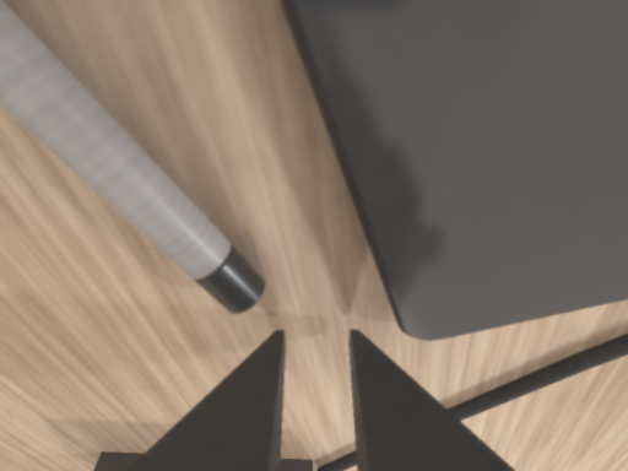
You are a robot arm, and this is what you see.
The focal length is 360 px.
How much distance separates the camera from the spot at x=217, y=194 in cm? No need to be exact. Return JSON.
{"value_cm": 8}

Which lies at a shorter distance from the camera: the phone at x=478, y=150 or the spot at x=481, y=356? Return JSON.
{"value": "phone at x=478, y=150"}

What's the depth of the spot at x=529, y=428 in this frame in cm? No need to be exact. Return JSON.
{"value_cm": 14}

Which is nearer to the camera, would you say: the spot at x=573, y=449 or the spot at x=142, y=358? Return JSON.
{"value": "spot at x=142, y=358"}

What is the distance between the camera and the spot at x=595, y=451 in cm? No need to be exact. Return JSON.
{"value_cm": 16}

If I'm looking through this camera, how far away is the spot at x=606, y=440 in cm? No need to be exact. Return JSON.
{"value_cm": 15}

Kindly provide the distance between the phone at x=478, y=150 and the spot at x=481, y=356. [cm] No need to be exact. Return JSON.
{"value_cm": 8}

